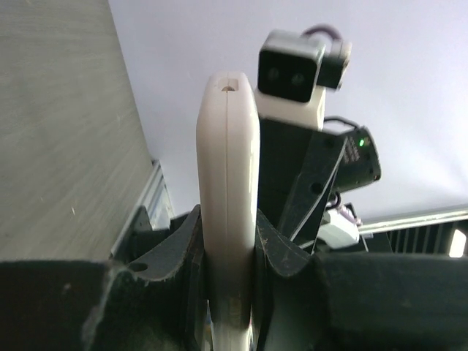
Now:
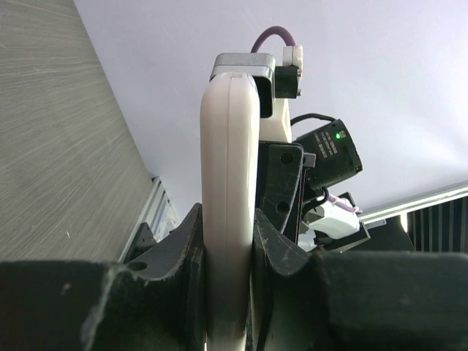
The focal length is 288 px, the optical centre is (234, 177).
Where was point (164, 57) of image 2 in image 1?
[184, 39]
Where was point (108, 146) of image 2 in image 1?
[117, 123]
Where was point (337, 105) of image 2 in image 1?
[347, 116]
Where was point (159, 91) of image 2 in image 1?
[173, 74]
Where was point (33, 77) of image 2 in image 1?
[55, 39]
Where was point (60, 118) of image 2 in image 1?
[76, 87]
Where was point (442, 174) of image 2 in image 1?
[434, 197]
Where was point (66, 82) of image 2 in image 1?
[85, 50]
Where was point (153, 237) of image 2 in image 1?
[150, 221]
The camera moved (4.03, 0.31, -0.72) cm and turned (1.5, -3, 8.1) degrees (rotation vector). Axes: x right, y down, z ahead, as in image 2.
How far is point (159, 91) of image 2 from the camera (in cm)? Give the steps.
Same point in image 1: (173, 74)
Lens distortion: small
Corrected for the turn = (173, 74) rotated by (-1.5, 3, -8.1) degrees = (176, 92)
Parallax in x = 176 - 159 = 17 px
Pixels from centre = 176 - 234 = -58 px
Depth = (focal length × move right - pixels from centre × move ahead) / parallax = (288 × 4.03 - (-58) × (-0.72)) / 17 = (1160.64 - 41.76) / 17 = 1118.88 / 17 = 65.8 cm
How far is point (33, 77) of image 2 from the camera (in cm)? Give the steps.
Same point in image 1: (55, 39)
Lens distortion: small
Corrected for the turn = (55, 39) rotated by (-1.5, 3, -8.1) degrees = (61, 77)
Parallax in x = 61 - 33 = 28 px
Pixels from centre = 61 - 234 = -173 px
Depth = (focal length × move right - pixels from centre × move ahead) / parallax = (288 × 4.03 - (-173) × (-0.72)) / 28 = (1160.64 - 124.56) / 28 = 1036.08 / 28 = 37.0 cm
